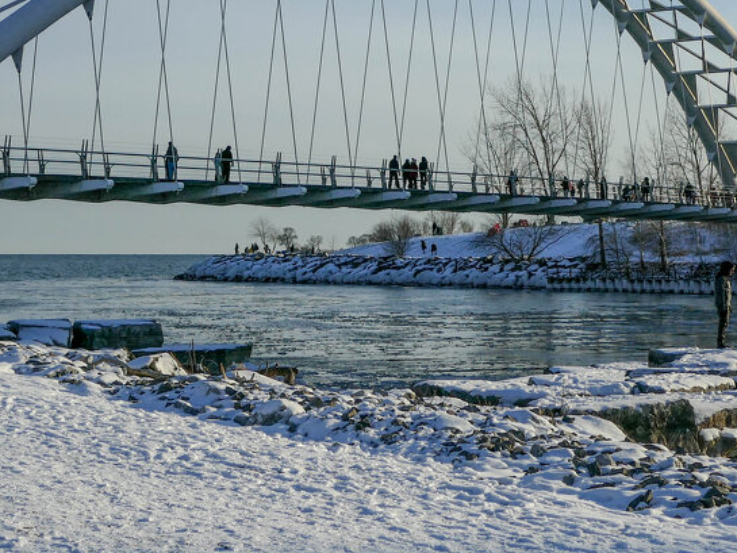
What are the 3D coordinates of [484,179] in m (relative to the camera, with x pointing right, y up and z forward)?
(3.65, 3.06, 37.18)

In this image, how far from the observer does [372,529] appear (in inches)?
263

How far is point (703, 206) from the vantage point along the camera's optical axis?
49.6 meters

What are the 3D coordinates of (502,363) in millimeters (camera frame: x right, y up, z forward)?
(2486, -1601, 22090)

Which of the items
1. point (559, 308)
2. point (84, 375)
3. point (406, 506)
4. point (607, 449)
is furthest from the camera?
point (559, 308)

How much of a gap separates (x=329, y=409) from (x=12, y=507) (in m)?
4.52

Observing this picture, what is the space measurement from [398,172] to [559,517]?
28.9 meters

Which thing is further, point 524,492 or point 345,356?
point 345,356

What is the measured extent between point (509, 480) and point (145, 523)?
288 centimetres

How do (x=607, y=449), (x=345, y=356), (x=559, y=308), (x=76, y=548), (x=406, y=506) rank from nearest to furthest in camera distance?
(x=76, y=548), (x=406, y=506), (x=607, y=449), (x=345, y=356), (x=559, y=308)

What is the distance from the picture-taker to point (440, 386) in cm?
1292

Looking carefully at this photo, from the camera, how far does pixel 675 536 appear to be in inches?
267

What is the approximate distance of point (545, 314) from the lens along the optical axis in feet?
132

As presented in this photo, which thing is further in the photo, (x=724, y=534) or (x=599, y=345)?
(x=599, y=345)

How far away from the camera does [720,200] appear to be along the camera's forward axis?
54173 millimetres

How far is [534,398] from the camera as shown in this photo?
12158 mm

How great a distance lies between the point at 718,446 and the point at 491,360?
454 inches

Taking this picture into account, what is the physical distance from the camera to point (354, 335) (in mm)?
30238

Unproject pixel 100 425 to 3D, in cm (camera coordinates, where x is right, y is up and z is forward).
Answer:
(-218, -121, 975)

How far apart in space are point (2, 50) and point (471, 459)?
758 inches

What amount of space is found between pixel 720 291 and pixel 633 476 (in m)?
15.0

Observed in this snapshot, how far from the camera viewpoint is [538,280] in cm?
6784

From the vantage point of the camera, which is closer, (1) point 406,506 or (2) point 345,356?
(1) point 406,506
